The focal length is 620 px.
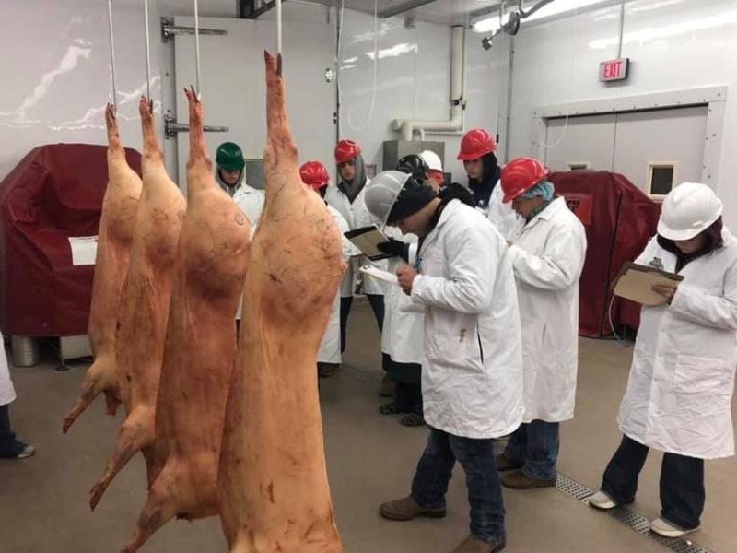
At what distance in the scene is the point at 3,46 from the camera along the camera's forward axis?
424 cm

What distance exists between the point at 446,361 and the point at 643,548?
3.43 feet

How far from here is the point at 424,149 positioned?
5955 millimetres

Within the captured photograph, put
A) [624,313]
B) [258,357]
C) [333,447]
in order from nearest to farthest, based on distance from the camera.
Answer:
[258,357]
[333,447]
[624,313]

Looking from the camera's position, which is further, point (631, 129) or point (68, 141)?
point (631, 129)

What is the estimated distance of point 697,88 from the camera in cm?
488

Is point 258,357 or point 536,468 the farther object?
point 536,468

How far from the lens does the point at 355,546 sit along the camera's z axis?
2.24m

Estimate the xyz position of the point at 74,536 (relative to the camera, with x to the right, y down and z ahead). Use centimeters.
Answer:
(-108, 95, 225)

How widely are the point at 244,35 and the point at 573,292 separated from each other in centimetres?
367

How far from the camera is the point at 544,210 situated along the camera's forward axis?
8.20 feet

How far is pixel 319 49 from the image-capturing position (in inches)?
210

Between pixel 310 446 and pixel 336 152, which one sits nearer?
pixel 310 446

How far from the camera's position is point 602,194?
4969 mm

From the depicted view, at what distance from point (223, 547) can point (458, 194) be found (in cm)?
149

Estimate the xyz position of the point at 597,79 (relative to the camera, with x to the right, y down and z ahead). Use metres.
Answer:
(2.09, -1.79, 5.66)

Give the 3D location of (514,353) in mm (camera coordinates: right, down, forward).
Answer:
(476, 251, 2019)

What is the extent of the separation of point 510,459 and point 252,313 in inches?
91.1

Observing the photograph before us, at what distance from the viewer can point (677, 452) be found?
2.12 metres

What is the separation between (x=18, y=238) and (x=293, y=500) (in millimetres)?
3773

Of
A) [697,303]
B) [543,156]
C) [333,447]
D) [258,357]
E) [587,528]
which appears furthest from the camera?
[543,156]

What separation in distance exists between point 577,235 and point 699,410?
77 cm

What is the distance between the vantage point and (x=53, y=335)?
4041mm
